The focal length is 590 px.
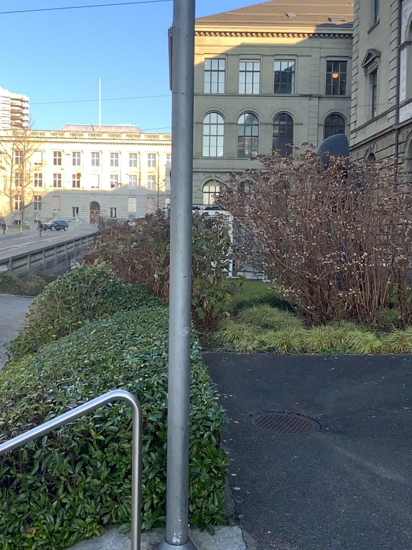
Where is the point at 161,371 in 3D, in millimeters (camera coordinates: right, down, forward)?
(-330, 710, 4397)

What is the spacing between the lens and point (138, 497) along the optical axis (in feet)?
11.2

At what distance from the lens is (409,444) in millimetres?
4815

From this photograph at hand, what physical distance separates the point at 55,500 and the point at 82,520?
21cm

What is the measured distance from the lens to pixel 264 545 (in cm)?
323

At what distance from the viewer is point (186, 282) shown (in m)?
3.02

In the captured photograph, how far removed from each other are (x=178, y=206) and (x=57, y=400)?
1.83 meters

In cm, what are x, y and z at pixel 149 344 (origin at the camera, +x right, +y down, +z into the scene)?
(-47, 58, 502)

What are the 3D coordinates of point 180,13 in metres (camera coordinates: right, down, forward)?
(-0.12, -1.28, 2.86)

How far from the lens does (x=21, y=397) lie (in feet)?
13.9

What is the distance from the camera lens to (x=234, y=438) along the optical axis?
496cm

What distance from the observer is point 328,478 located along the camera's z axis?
4153mm

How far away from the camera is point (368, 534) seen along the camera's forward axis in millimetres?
3376

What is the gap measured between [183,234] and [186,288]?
0.89 ft

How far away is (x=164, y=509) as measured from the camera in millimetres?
3164
